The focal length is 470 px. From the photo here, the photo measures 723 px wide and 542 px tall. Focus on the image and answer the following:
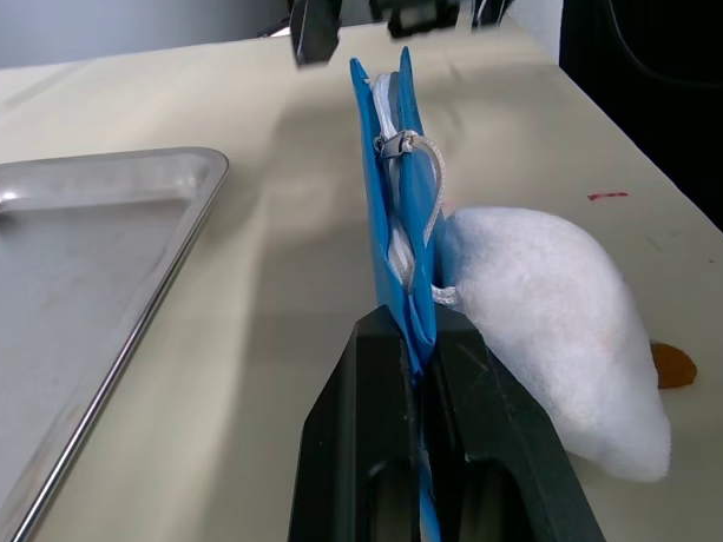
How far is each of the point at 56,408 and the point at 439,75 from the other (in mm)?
381

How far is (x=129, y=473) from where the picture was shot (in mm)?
151

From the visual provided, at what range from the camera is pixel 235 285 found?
22.0cm

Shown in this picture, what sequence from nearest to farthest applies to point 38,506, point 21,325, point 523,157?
1. point 38,506
2. point 21,325
3. point 523,157

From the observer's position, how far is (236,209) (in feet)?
0.91

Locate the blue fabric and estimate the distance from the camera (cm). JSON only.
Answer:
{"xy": [389, 224], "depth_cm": 10.5}

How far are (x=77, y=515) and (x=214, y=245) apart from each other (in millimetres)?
141

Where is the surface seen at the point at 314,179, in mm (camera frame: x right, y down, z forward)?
(-29, -57, 292)

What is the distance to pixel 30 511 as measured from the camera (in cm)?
12.7

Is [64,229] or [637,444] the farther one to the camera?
[64,229]

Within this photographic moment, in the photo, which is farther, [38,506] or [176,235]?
[176,235]

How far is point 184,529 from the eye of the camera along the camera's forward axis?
0.440ft

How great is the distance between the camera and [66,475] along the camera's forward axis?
15.3cm

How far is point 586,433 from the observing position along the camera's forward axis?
0.10m

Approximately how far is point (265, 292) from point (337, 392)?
0.488 ft

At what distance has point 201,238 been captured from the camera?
258 mm

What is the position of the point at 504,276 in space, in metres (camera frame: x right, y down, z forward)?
(0.032, 0.001, 0.105)
